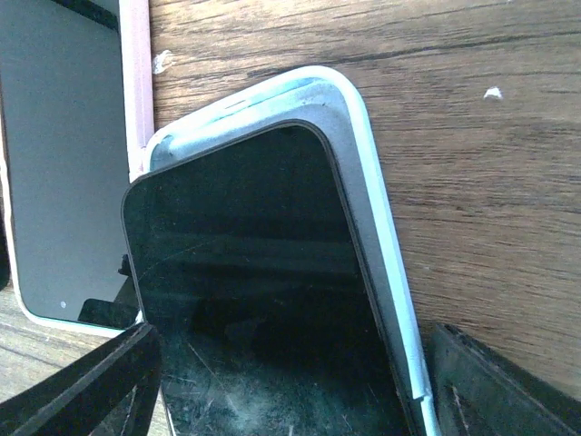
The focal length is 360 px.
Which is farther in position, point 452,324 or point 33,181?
point 33,181

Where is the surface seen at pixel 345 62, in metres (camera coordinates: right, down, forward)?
(0.016, -0.045, 0.101)

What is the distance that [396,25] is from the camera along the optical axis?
0.312 ft

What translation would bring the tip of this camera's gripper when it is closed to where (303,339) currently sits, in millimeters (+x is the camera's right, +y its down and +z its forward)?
(2, -1, 1)

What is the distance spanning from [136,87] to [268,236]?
0.241 ft

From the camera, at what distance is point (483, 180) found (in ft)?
0.296

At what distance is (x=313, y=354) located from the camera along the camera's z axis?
0.096 meters

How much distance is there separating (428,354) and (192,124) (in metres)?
0.102

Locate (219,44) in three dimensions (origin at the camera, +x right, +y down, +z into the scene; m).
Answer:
(-0.023, -0.058, 0.117)

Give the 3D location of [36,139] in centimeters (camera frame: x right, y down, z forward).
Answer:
(-10.6, -3.3, 14.8)

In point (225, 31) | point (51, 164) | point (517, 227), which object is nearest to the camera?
point (517, 227)

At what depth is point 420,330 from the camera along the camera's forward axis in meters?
0.100

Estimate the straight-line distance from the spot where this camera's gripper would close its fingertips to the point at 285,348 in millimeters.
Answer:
4

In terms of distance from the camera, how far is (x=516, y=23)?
0.084 metres

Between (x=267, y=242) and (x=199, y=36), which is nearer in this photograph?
(x=267, y=242)

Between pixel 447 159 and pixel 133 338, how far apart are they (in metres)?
0.090

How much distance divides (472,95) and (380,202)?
0.117 ft

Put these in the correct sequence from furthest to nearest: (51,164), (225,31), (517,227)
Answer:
(51,164) > (225,31) > (517,227)

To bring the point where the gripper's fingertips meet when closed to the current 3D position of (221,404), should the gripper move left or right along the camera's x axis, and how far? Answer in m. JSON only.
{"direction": "left", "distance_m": 0.022}

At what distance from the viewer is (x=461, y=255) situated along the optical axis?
0.308 ft

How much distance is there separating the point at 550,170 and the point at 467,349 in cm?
4.7

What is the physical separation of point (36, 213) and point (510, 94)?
180mm

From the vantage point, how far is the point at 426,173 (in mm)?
95

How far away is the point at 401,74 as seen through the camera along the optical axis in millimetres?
96

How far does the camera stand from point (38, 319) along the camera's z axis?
0.509ft

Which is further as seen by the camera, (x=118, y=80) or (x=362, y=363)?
(x=118, y=80)

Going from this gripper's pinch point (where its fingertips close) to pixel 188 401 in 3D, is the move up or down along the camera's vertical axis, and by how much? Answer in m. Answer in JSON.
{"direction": "down", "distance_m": 0.023}
